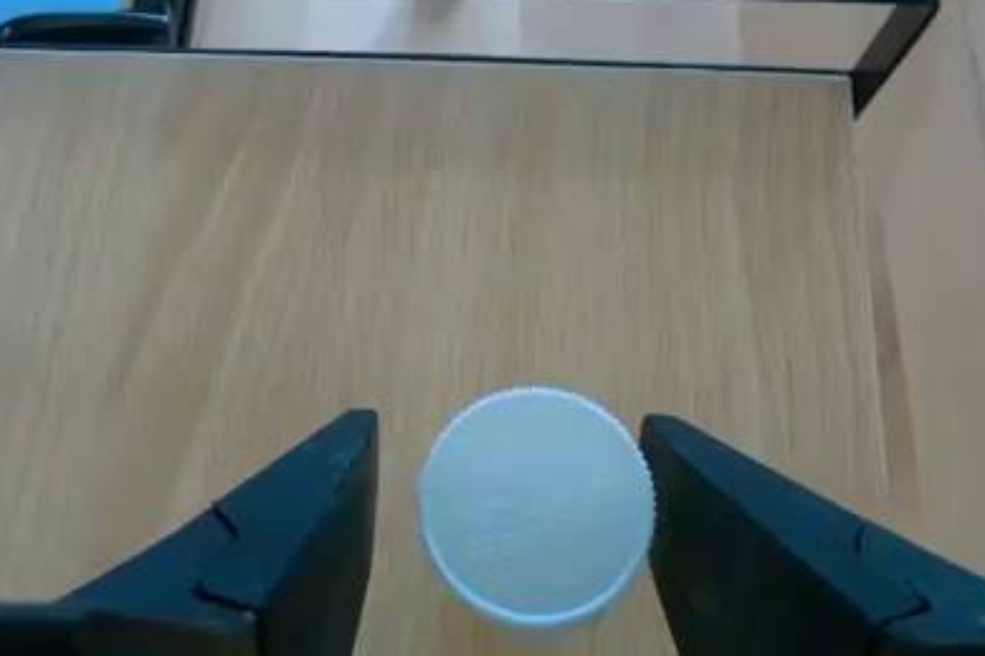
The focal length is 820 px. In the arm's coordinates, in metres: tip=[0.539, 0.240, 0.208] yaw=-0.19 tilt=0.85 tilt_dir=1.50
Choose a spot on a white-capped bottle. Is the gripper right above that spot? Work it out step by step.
White-capped bottle: at (538, 505)
Going straight down, the gripper lands at: (512, 451)
Error right in the picture ~ 0.004 m
Error up in the picture ~ -0.008 m
Picture right, in the arm's axes = (cos(yaw), sin(yaw)) = (cos(-0.19), sin(-0.19)) = (0.982, -0.189)
Picture up, in the arm's axes = (-sin(yaw), cos(yaw)) = (0.189, 0.982)
Move = error right * picture right + error up * picture up = 0.004 * (0.982, -0.189) + (-0.008) * (0.189, 0.982) = (0.002, -0.009) m
New position = tip + move = (0.539, 0.240) + (0.002, -0.009) = (0.541, 0.231) m
Length of the move = sqrt(0.002**2 + (-0.009)**2) = 0.009 m
Lined up (within 0.02 m)? 0.009 < 0.02, so yes
